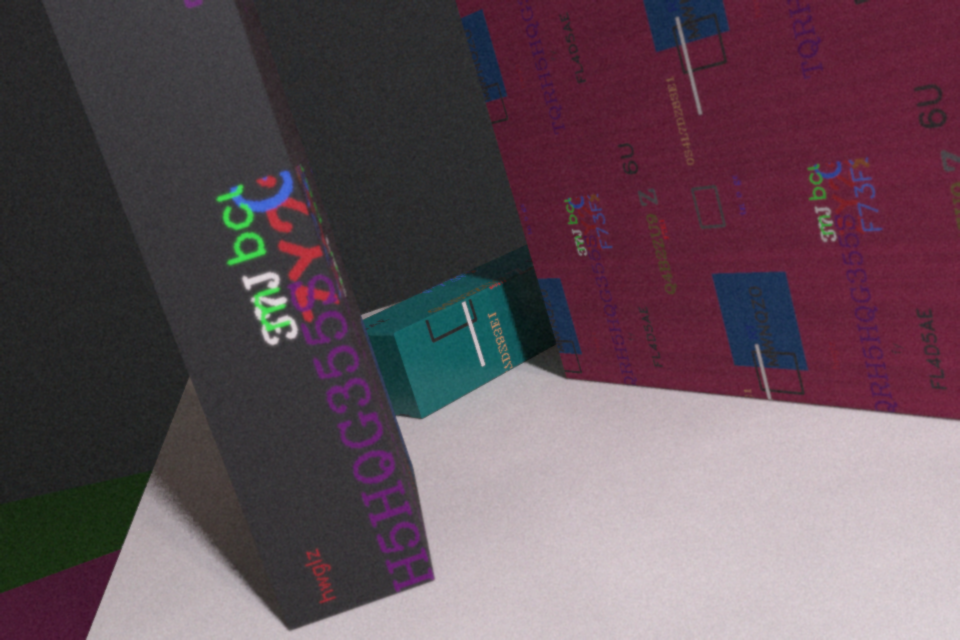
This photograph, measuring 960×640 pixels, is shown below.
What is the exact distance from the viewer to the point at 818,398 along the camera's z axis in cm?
27.3

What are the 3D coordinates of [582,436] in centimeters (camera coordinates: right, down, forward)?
(3.3, 3.8, 30.6)

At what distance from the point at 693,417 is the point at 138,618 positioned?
177mm

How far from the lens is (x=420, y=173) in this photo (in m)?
3.420

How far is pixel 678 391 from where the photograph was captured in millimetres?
319

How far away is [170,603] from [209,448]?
15.2cm

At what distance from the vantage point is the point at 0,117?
144.75 inches

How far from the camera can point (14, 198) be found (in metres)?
3.768

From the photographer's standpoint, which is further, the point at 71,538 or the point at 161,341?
the point at 161,341

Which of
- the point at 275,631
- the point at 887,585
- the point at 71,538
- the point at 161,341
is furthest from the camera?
the point at 161,341

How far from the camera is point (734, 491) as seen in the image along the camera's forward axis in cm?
24.1

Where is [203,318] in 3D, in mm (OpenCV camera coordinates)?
(-65, 0, 221)

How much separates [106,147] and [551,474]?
0.507 ft

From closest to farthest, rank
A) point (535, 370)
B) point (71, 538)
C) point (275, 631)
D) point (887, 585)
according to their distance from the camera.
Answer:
point (887, 585)
point (275, 631)
point (535, 370)
point (71, 538)

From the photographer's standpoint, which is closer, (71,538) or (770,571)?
(770,571)

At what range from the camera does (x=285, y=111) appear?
263mm

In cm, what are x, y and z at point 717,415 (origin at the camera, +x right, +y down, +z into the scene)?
(7.3, 2.9, 29.0)

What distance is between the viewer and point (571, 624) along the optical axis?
0.205 meters

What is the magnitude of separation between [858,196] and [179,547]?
0.240 metres

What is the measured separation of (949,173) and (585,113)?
4.65 inches

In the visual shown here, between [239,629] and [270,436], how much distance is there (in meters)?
0.059

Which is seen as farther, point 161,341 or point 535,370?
point 161,341

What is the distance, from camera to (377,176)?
3455 millimetres
